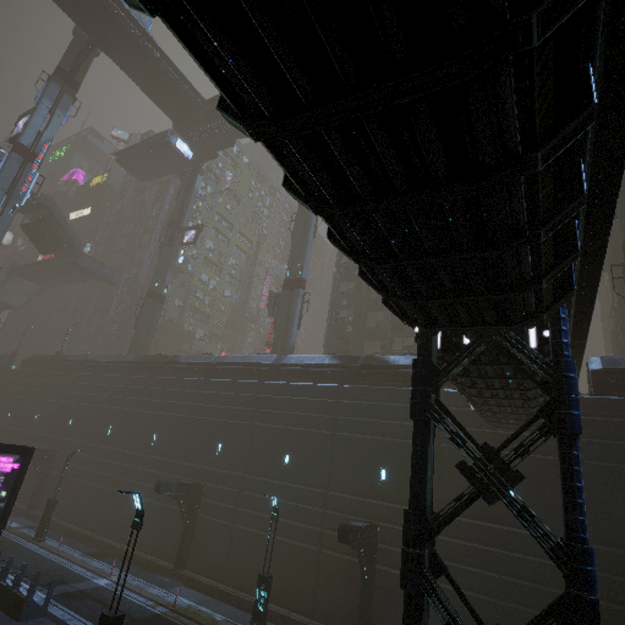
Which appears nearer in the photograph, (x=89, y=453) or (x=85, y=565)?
(x=85, y=565)

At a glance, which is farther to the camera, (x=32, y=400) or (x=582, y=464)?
(x=32, y=400)

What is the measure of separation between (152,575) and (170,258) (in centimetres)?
3230

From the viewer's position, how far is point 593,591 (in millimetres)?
5911

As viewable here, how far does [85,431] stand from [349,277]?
27.9 meters

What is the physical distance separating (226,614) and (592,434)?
61.3 feet

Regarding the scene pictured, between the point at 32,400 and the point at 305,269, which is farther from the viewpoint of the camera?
the point at 32,400

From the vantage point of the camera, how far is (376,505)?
20.3 metres

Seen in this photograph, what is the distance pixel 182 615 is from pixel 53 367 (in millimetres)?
33327

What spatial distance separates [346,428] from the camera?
74.4 ft

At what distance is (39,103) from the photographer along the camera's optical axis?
33.9m

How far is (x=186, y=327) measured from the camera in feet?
201

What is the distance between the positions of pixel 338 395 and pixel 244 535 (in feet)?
32.5

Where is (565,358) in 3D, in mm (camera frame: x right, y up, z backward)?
(4611, -843, -7184)

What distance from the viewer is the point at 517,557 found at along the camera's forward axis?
1684 centimetres

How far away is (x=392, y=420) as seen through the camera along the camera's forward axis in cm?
2184

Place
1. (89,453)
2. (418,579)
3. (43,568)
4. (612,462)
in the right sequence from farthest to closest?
(89,453), (43,568), (612,462), (418,579)

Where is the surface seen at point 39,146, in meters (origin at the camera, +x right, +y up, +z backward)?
(-23.65, 14.43, -33.59)

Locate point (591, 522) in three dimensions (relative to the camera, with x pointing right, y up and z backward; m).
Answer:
(11.47, -8.65, -16.28)

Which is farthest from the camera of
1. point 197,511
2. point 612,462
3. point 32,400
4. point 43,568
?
point 32,400

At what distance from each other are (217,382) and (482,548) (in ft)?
63.2

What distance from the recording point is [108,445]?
107ft

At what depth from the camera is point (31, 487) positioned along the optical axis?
115 ft
